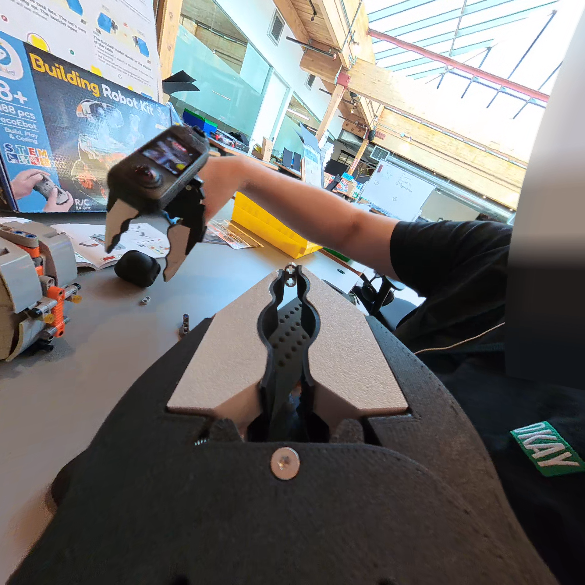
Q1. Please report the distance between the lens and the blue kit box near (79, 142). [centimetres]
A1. 40.8 centimetres

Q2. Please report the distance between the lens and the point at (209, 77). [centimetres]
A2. 451.6 centimetres

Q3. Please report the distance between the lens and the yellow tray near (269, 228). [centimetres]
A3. 76.7 centimetres

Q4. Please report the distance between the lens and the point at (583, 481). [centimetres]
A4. 16.7 centimetres

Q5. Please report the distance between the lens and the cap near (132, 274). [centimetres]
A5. 35.1 centimetres

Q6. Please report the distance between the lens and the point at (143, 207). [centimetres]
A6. 20.9 centimetres

